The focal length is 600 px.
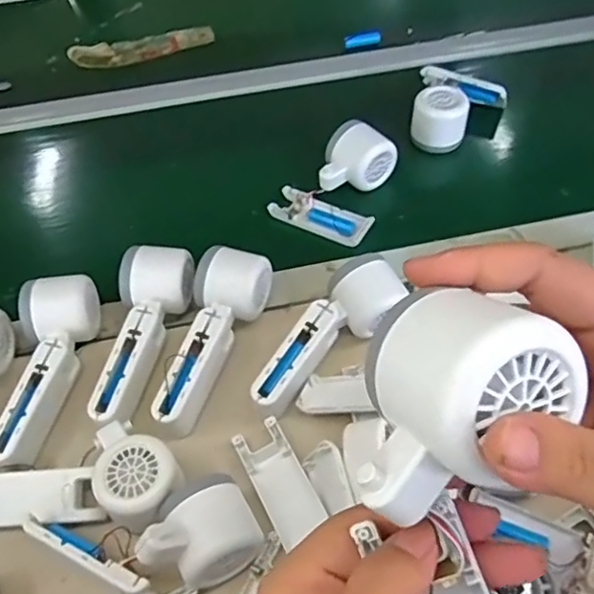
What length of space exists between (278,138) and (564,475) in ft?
3.185

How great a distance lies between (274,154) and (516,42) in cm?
46.5

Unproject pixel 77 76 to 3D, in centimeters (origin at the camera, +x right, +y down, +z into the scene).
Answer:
(-30.3, -30.4, 82.5)

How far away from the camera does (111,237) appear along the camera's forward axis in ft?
4.201

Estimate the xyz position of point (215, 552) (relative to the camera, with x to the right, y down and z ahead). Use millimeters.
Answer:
(-53, 166, 390)

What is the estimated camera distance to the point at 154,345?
51.2cm

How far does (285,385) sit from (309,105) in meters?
0.674

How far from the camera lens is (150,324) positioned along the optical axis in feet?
1.641

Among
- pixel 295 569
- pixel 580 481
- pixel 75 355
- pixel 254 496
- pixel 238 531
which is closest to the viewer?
pixel 580 481

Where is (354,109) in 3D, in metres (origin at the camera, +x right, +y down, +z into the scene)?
(0.094, -0.308, 0.988)

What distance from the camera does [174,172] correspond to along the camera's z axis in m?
1.198

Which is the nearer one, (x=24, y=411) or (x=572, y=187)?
(x=24, y=411)

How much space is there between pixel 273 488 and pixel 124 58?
646 mm

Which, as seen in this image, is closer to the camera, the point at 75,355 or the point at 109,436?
the point at 109,436

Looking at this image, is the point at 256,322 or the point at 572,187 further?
the point at 572,187

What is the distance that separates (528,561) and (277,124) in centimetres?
94.5

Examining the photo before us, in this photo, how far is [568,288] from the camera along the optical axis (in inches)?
8.37

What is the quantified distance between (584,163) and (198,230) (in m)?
0.734

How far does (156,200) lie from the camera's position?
4.057ft

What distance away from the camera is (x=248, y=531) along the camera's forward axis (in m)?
0.402

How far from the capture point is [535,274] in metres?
0.216

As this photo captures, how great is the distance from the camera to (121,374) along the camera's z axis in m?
0.480

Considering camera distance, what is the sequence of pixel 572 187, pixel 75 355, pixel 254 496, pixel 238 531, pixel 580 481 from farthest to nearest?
pixel 572 187
pixel 75 355
pixel 254 496
pixel 238 531
pixel 580 481
